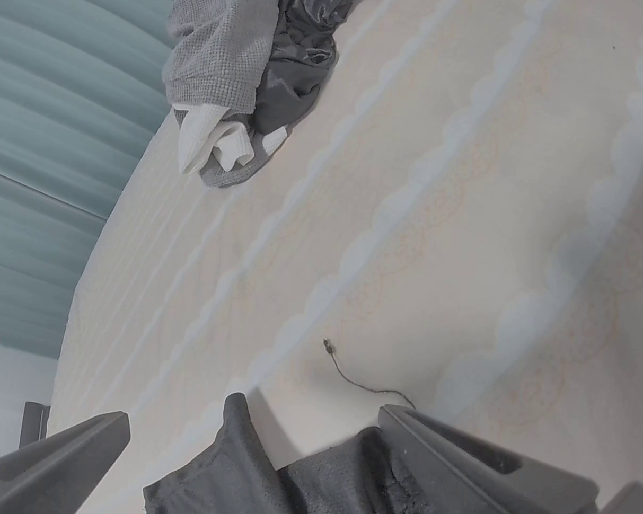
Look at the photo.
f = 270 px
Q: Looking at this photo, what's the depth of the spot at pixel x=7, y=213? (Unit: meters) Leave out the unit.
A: 0.889
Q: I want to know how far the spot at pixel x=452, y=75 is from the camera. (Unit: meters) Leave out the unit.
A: 0.149
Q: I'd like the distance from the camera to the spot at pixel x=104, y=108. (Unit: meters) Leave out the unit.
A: 0.967
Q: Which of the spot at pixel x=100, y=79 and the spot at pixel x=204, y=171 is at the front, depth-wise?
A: spot at pixel x=204, y=171
